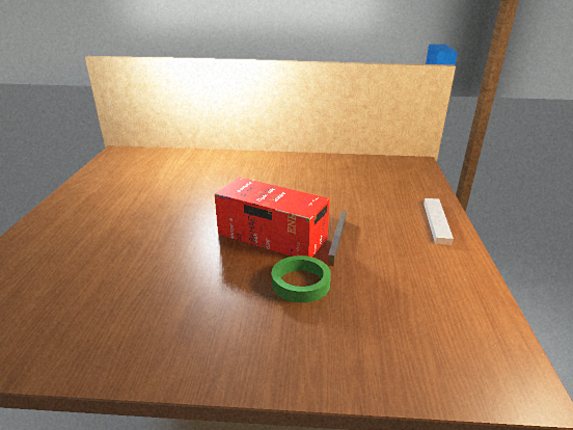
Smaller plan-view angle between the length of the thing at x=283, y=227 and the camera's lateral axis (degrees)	28
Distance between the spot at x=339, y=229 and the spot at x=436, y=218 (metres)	0.220
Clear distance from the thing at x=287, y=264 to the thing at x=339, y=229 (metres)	0.023
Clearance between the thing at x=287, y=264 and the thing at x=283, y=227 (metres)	0.017
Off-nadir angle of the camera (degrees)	61
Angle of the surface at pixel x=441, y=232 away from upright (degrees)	88
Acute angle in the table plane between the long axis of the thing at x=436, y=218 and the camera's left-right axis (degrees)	82
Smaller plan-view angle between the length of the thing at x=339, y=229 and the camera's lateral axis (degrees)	76
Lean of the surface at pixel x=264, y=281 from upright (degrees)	90
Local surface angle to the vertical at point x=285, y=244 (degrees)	0
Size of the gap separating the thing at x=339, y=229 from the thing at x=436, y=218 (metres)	0.178
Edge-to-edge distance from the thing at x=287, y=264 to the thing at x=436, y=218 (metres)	0.249
